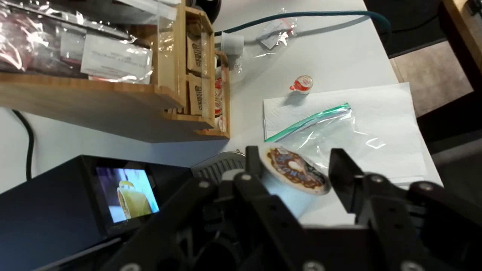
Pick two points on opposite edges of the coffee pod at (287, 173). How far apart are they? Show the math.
Real span ≈ 4.4 cm
Edge pixels: (259, 147), (315, 199)
Apparent span = √((315 - 259)² + (199 - 147)²) = 76 px
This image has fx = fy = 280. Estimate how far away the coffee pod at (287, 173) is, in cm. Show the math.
Depth = focal length × real span / apparent span = 280 × 4.4 / 76 = 16.2 cm
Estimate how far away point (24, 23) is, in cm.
24.3
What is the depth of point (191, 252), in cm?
10.5
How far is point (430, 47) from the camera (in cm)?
135.9
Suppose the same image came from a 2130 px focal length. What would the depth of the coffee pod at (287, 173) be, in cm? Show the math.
Depth = focal length × real span / apparent span = 2130 × 4.4 / 76 = 123.3 cm
